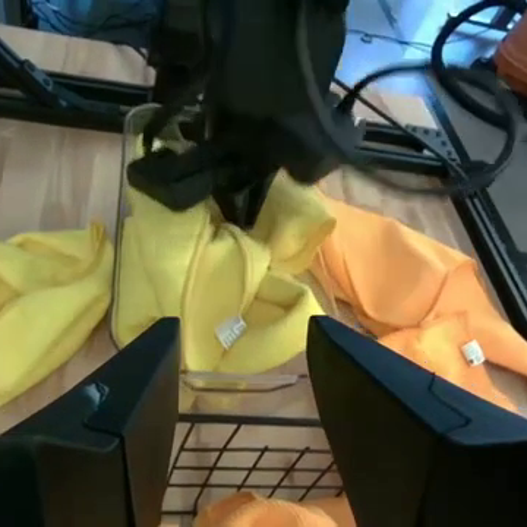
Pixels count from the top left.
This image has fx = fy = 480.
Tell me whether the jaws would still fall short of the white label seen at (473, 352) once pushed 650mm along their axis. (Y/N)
N.
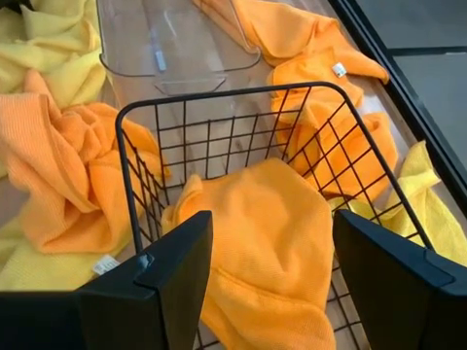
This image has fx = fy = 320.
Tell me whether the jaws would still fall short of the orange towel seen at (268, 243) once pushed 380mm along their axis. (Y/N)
N.
